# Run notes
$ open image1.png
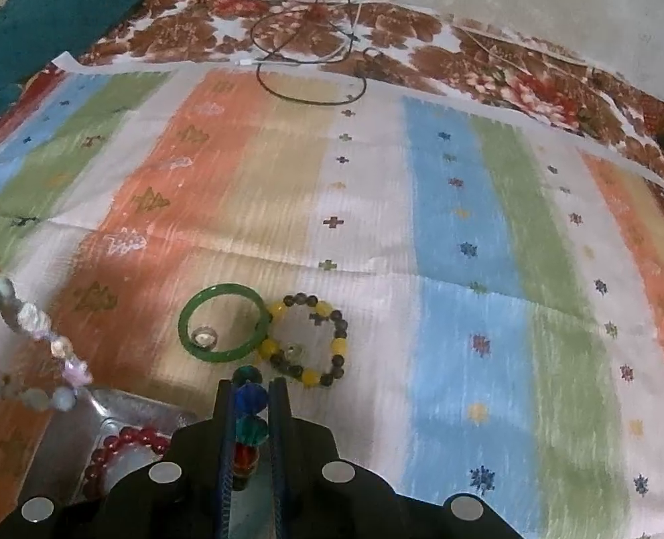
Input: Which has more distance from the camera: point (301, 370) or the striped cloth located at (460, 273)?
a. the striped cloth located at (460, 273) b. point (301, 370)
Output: a.
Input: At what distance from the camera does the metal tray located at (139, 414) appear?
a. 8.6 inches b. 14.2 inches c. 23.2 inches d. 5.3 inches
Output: a.
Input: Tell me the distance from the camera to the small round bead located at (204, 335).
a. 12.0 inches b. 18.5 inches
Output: a.
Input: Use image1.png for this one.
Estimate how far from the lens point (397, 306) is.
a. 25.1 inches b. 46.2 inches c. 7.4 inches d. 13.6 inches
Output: d.
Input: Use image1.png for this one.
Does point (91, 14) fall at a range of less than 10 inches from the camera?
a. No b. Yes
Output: a.
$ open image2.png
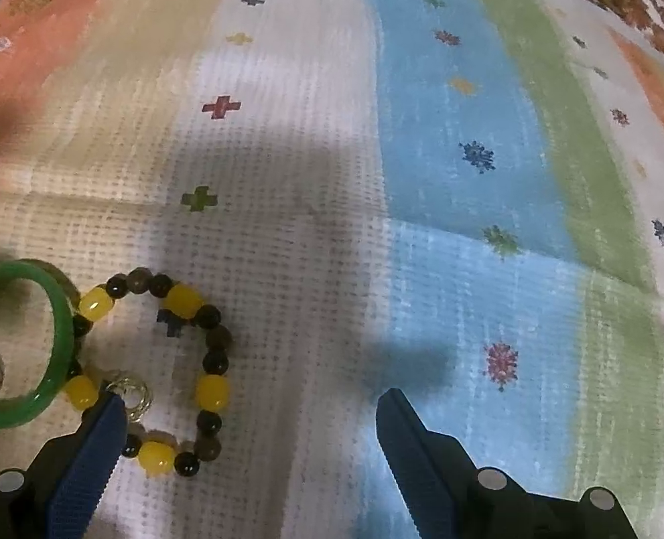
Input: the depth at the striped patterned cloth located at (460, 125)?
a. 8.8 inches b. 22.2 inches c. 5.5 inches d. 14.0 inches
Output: a.
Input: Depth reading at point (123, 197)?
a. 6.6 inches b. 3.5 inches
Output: a.
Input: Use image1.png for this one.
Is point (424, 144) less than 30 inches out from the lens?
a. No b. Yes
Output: b.
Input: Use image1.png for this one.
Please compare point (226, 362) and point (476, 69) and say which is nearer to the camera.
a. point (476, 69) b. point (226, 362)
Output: b.
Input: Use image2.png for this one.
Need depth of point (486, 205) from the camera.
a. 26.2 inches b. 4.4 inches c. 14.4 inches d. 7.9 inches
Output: d.
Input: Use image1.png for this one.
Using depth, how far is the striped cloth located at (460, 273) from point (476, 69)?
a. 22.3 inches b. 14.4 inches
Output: a.
